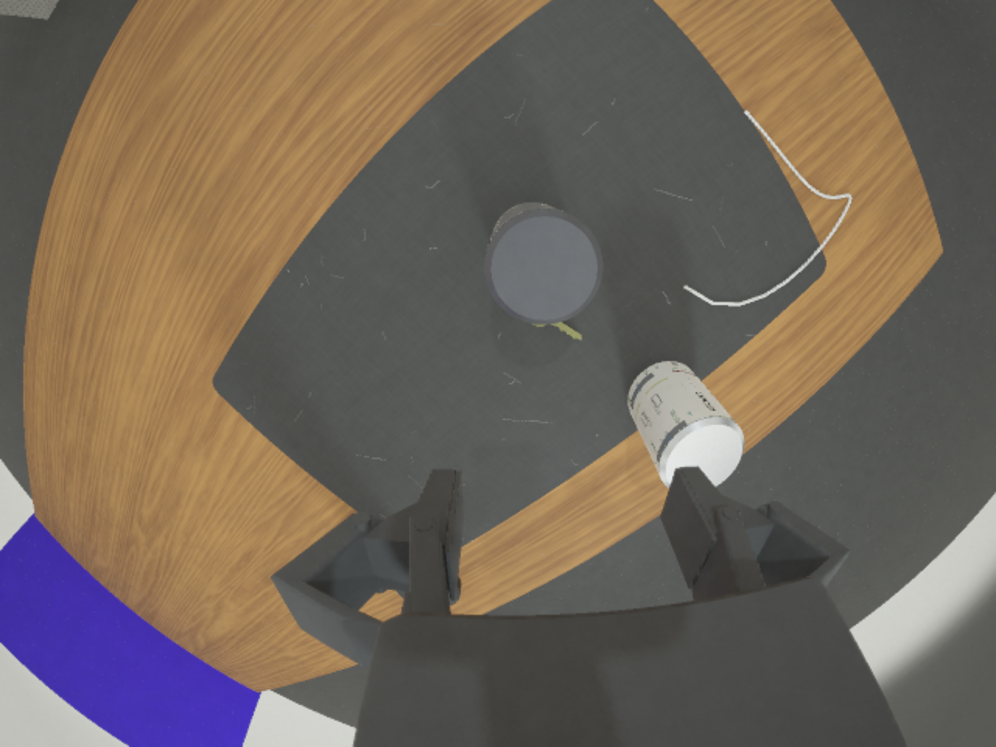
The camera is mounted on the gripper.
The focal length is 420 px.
<question>Along the line the hand is pointing, how far ahead of the fingertips does the spot at pixel x=545, y=343 lie?</question>
<answer>I'd say 25.4 cm.</answer>
<question>Between the can at pixel x=542, y=263 and the can at pixel x=683, y=422, which lies closer to the gripper fingers?</question>
<answer>The can at pixel x=542, y=263 is nearer.</answer>
<question>would 14 cm of forward travel leave the gripper short of the spot at pixel x=757, y=380
(Y/N)</question>
<answer>Y</answer>
